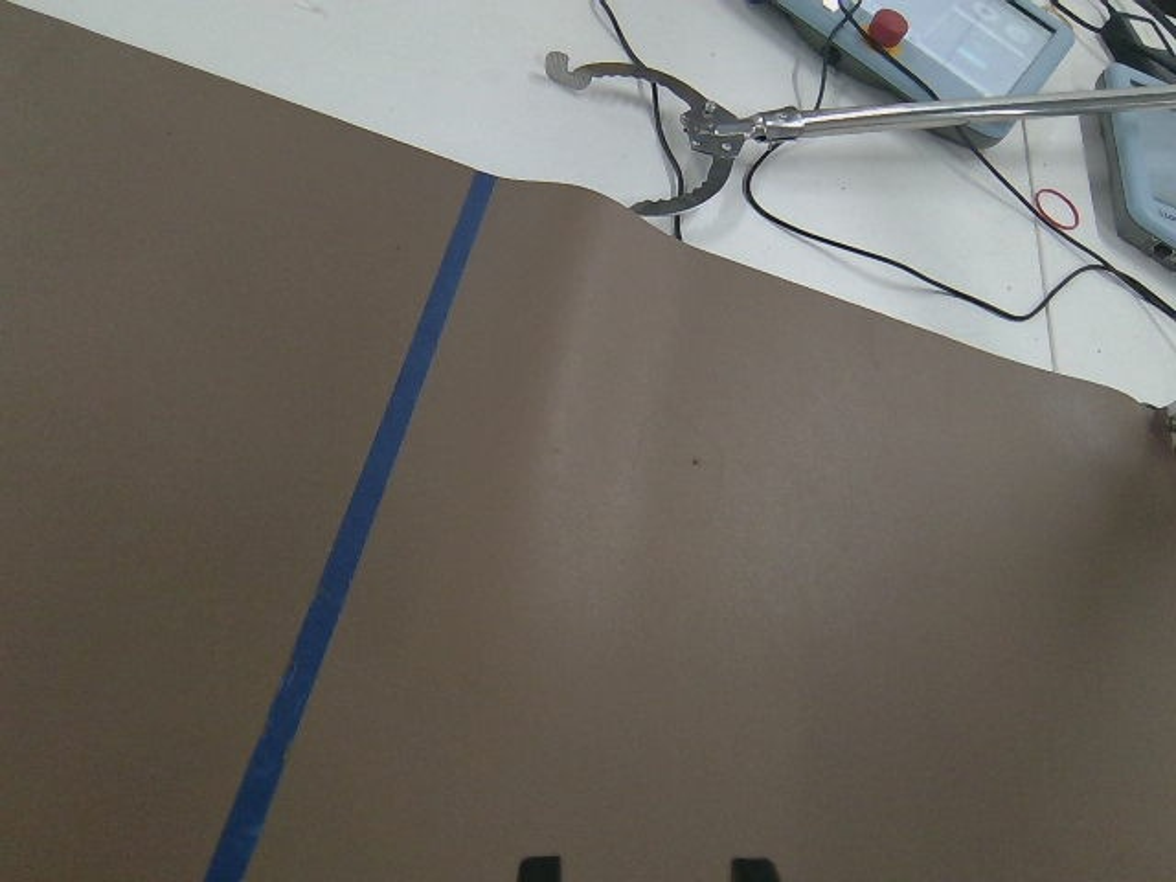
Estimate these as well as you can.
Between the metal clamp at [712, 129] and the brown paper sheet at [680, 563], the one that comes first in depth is the brown paper sheet.
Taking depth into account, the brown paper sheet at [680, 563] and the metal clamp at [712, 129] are 14.3 inches apart.
